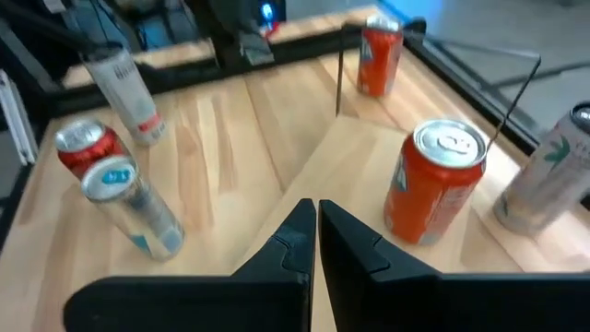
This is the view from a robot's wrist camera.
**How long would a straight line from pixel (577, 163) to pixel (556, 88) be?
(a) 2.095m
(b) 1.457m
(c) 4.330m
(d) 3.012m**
(a)

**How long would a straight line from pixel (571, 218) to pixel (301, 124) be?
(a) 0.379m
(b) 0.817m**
(a)

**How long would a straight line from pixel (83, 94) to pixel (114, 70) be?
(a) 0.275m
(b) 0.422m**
(a)

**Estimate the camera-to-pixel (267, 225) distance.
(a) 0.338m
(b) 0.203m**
(a)

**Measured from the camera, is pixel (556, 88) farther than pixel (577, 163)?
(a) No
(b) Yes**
(b)

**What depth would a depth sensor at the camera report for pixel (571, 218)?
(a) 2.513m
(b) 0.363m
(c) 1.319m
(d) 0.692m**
(b)

